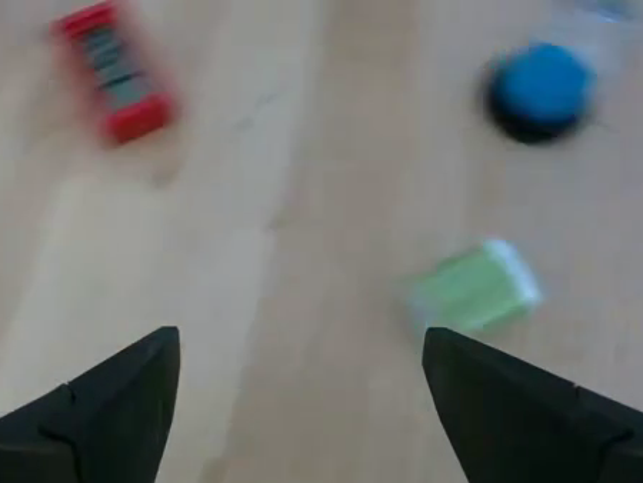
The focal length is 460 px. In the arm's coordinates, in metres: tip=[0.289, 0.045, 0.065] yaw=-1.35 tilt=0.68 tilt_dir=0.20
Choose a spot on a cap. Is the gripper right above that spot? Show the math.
Cap: at (540, 93)
Spot straight below the gripper: (282, 373)
Gap right in the picture ≈ 0.108 m
Gap up in the picture ≈ 0.111 m
Picture right, in the arm's axes = (cos(yaw), sin(yaw)) = (cos(-1.35), sin(-1.35)) = (0.219, -0.976)
Picture up, in the arm's axes = (-sin(yaw), cos(yaw)) = (0.976, 0.219)
Move = gap right · picture right + gap up · picture up = 0.108 · (0.219, -0.976) + 0.111 · (0.976, 0.219) = (0.132, -0.081) m
Target = tip + move = (0.289, 0.045) + (0.132, -0.081) = (0.421, -0.036) m
Distance to move = √(0.132² + (-0.081)²) = 0.155 m
Lined up (within 0.02 m)? 0.155 ≥ 0.02, so no
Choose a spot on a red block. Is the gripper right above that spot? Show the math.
Red block: at (113, 93)
Spot straight below the gripper: (282, 373)
Gap right in the picture ≈ -0.072 m
Gap up in the picture ≈ 0.114 m
Picture right, in the arm's axes = (cos(yaw), sin(yaw)) = (cos(-1.35), sin(-1.35)) = (0.219, -0.976)
Picture up, in the arm's axes = (-sin(yaw), cos(yaw)) = (0.976, 0.219)
Move = gap right · picture right + gap up · picture up = -0.072 · (0.219, -0.976) + 0.114 · (0.976, 0.219) = (0.095, 0.095) m
Target = tip + move = (0.289, 0.045) + (0.095, 0.095) = (0.384, 0.140) m
Distance to move = √(0.095² + 0.095²) = 0.134 m
Lined up (within 0.02 m)? 0.134 ≥ 0.02, so no
